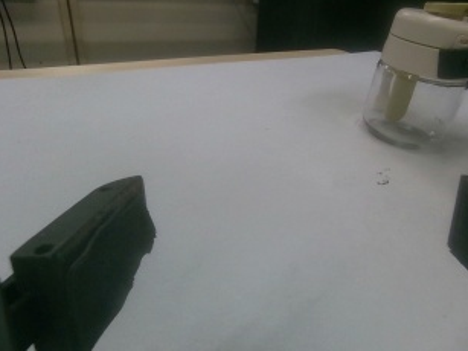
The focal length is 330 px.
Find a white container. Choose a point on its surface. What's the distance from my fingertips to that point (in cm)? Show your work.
Where the fingertips would meet: pixel (293, 190), depth ≈ 11.4 cm
White container: pixel (413, 99), depth ≈ 29.5 cm
Forward = object depth − fingertip depth = 29.5 − 11.4 = 18.1 cm
Right of the fingertips ≈ 12.3 cm
Down from the fingertips ≈ -6.8 cm
Total distance = √(forward² + right² + down²) = √(18.1² + 12.3² + (-6.8)²) = 22.9 cm
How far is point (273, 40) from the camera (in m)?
1.592
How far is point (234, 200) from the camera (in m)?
0.220
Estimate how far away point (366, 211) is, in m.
0.230
